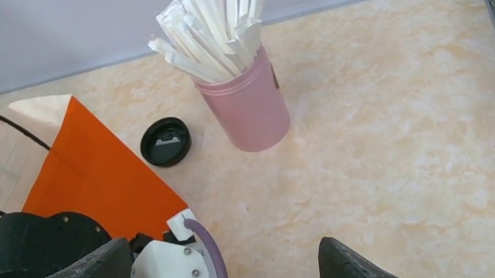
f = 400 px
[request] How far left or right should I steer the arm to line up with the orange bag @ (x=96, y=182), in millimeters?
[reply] 151 mm to the left, approximately.
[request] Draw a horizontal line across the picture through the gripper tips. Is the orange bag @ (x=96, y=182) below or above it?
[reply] In the picture, the orange bag @ (x=96, y=182) is above the gripper tips.
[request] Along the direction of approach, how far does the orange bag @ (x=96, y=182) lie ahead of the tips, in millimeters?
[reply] Approximately 218 mm.
